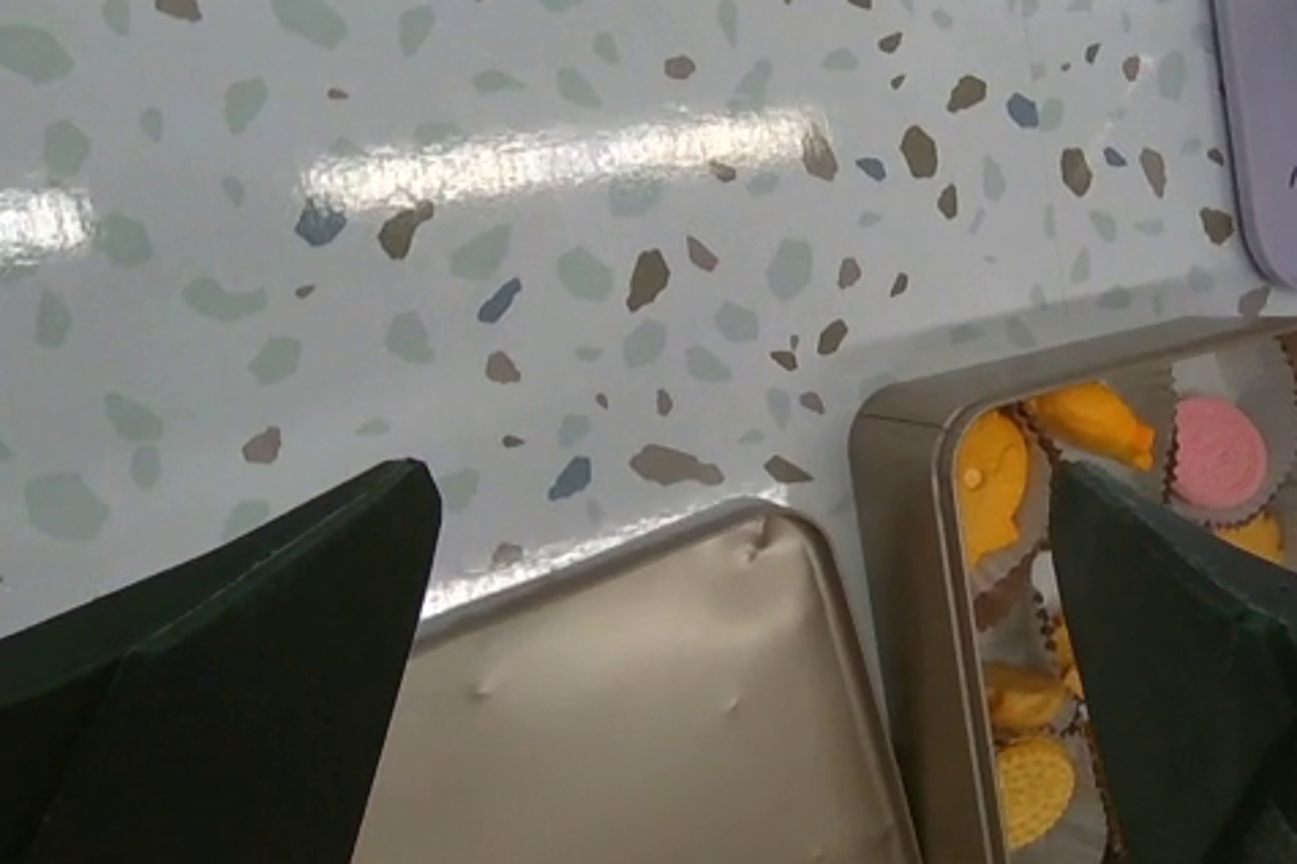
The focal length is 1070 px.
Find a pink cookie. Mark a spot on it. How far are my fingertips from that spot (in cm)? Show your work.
Where the fingertips would meet: pixel (737, 481), depth ≈ 14.8 cm
Pink cookie: pixel (1219, 445), depth ≈ 41.0 cm
Ahead = object depth - fingertip depth = 41.0 - 14.8 = 26.2 cm
Right of the fingertips ≈ 17.2 cm
Down from the fingertips ≈ 3.0 cm
Distance = sqrt(ahead^2 + right^2 + down^2) = sqrt(26.2^2 + 17.2^2 + 3.0^2) = 31.5 cm
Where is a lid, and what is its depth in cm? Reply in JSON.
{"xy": [636, 759], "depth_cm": 32.8}
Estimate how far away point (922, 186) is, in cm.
37.8
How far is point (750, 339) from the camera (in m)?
0.348
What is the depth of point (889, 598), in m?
0.354
